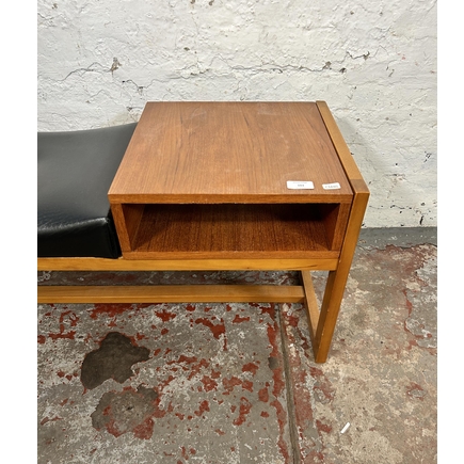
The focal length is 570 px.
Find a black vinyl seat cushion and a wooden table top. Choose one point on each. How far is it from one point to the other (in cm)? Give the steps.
Black vinyl seat cushion: pixel (78, 191), depth ≈ 103.5 cm
Wooden table top: pixel (230, 156), depth ≈ 103.4 cm
Difference across the image ≈ 28.3 cm
Depth difference = 103.5 - 103.4 = 0.1 cm
Straight-line distance = sqrt(difference across the image^2 + depth difference^2) = sqrt(28.3^2 + 0.1^2) = 28.3 cm
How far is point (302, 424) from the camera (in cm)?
112.0
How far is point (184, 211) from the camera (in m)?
1.13
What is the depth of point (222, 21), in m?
1.21
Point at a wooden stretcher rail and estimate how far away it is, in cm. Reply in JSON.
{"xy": [182, 265], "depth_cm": 104.4}
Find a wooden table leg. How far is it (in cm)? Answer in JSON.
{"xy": [337, 281], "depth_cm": 106.2}
